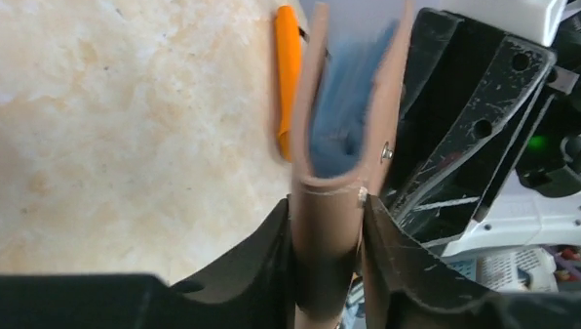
[request] How much is the distance from point (199, 21) to point (117, 113) in m? Number only.
[reply] 0.165
[request] How much is the distance from point (174, 93) to point (556, 21) in m? Number only.
[reply] 0.316
[request] How much is the distance from point (292, 295) to point (544, 88) in m? Number only.
[reply] 0.154
[request] Which object, point (117, 113) or point (199, 21), has more distance to the camera?
[reply] point (199, 21)
[request] Could you estimate how far point (544, 88) is from the camera in m? Number only.
[reply] 0.187
[request] By what amount is point (556, 21) deeper than point (292, 295) in m? Number only.
[reply] 0.068
[request] Between point (282, 98) and point (174, 93), what's closest to the camera?
[reply] point (174, 93)
